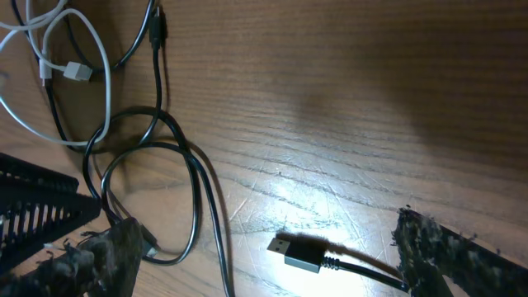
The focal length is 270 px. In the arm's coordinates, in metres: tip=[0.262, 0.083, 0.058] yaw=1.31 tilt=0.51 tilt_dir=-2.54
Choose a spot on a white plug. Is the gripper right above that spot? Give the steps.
White plug: pixel (77, 71)
Spot straight below the gripper: (308, 194)
Gap right in the image ~ -0.190 m
Gap up in the image ~ 0.083 m
Image right, in the arm's axes = (cos(yaw), sin(yaw)) = (cos(1.31), sin(1.31)) = (0.258, 0.966)
Image up, in the arm's axes = (-sin(yaw), cos(yaw)) = (-0.966, 0.258)
Move = gap right * image right + gap up * image up = -0.190 * (0.258, 0.966) + 0.083 * (-0.966, 0.258) = (-0.129, -0.162) m
New position = tip + move = (0.262, 0.083) + (-0.129, -0.162) = (0.133, -0.079) m
Length of the move = sqrt((-0.129)**2 + (-0.162)**2) = 0.207 m
Lined up (within 0.02 m)? 0.207 >= 0.02, so no
